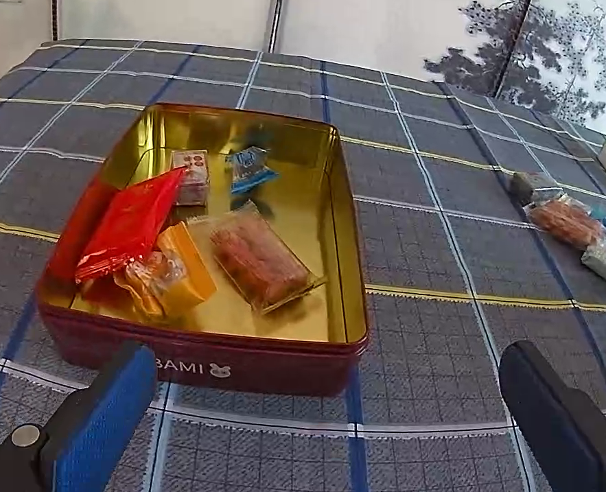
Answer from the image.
In this photo, does the spot at pixel (478, 254) lie less than 50 centimeters from the point the shot was taken from? -> yes
Kindly provide the distance between the spot at pixel (145, 369) and the spot at pixel (478, 254). (Unit: centimeters) Number only. -> 31.8
Compared with the spot at pixel (447, 396), is the spot at pixel (374, 17) farther from the camera? -> yes
How far away does the spot at pixel (145, 369) sit from the point where this was shot in centimeters? Number only. -> 9.9
Quick one: the spot at pixel (184, 278) or the spot at pixel (34, 57), which is farther out from the camera? -> spot at pixel (34, 57)
Report the depth value at the spot at pixel (225, 371). (Unit: centimeters) Number only. -> 21.0
What's the straight distance from the spot at pixel (374, 17) over to the spot at pixel (447, 396) in centimeters? Number only. -> 74.5
